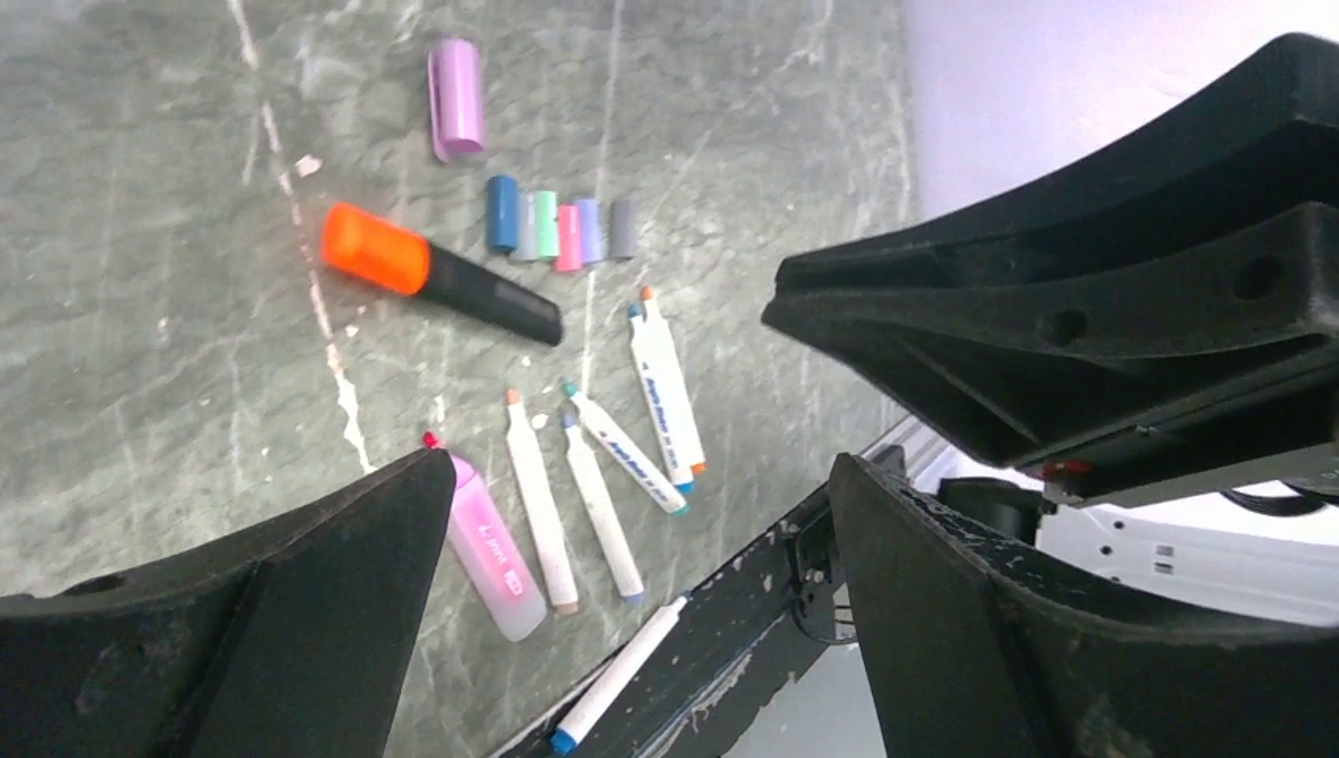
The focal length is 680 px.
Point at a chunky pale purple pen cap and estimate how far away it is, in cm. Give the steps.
Location: (453, 59)
Edges: (429, 101), (481, 97)
Apparent size = √((481 - 429)² + (101 - 97)²) = 52 px
Physical size ≈ 2.1 cm
Depth = focal length · physical size / apparent size = 680 · 2.1 / 52 = 27.5 cm
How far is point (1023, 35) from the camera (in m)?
0.635
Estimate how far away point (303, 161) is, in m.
0.240
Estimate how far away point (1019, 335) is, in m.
0.144
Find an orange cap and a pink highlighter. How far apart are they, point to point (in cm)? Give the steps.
Orange cap: at (375, 251), depth ≈ 23.8 cm
Pink highlighter: at (476, 529), depth ≈ 27.9 cm
Gap across the image ≈ 10.9 cm
Depth gap = 27.9 - 23.8 = 4.1 cm
Distance = √(gap across the image² + depth gap²) = √(10.9² + 4.1²) = 11.6 cm
